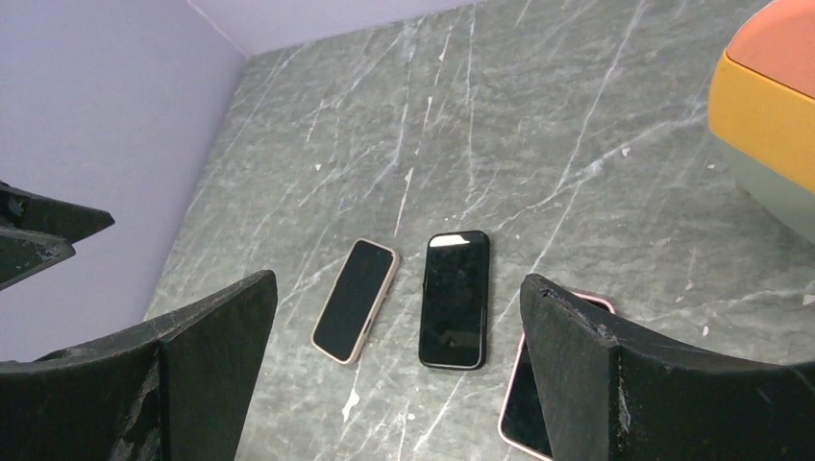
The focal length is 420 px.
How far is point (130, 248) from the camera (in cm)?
75.4
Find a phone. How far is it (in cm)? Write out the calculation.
Location: (363, 280)
Opposite edges: (329, 357), (379, 245)
Size in pixels = sqrt((379 - 329)**2 + (357 - 245)**2) = 123 px
Real size ~ 15.0 cm
Depth = focal length * real size / size in pixels = 420 * 15.0 / 123 = 51.2 cm
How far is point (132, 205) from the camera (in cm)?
75.4
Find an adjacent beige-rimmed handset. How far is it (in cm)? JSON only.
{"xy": [522, 427], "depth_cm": 38.1}
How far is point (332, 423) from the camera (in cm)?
49.3
